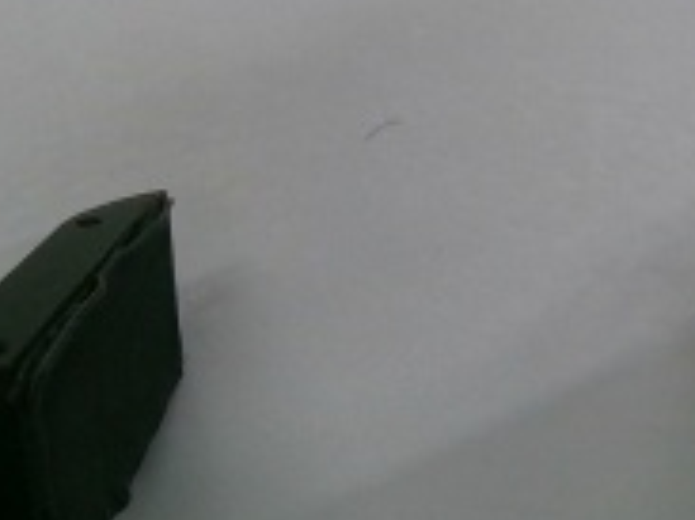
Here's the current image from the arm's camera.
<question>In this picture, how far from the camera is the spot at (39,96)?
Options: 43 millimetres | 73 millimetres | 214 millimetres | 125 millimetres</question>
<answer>125 millimetres</answer>
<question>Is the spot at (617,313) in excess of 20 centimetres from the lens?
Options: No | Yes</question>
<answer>No</answer>
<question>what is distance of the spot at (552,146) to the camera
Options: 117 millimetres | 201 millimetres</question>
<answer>117 millimetres</answer>
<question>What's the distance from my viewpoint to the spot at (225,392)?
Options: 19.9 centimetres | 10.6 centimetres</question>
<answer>10.6 centimetres</answer>
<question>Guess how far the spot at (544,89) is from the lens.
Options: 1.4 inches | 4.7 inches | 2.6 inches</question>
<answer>4.7 inches</answer>
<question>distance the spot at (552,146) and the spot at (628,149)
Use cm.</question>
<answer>1.1 centimetres</answer>
